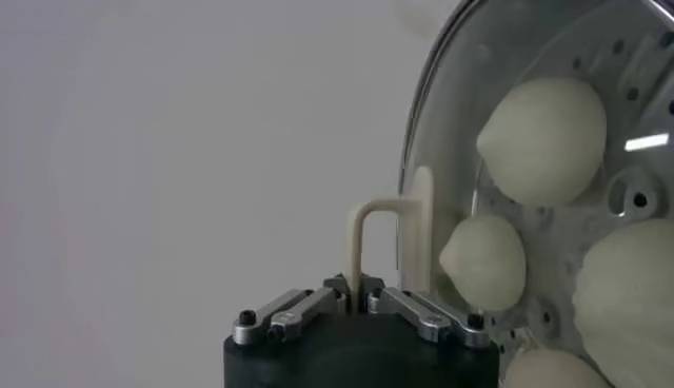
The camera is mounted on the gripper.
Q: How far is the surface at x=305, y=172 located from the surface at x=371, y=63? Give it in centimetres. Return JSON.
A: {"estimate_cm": 18.1}
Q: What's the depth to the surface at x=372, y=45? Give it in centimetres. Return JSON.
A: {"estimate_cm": 49.6}
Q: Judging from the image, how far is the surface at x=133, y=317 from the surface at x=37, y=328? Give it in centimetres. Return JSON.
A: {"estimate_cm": 12.9}
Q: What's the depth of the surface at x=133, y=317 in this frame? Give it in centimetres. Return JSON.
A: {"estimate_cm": 47.5}
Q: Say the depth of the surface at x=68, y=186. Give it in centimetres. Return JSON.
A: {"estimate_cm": 48.1}
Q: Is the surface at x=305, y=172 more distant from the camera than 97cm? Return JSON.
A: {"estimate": false}
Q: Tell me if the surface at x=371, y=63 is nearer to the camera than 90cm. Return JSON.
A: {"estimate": true}
